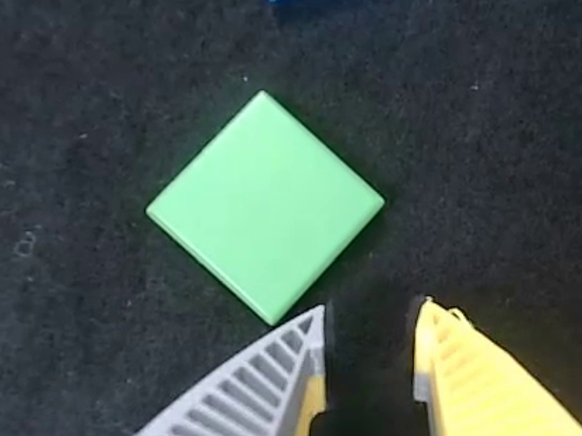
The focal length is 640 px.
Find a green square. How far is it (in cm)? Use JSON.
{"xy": [264, 208], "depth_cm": 13.0}
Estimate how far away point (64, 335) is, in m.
0.133
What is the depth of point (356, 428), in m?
0.140
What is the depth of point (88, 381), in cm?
13.3
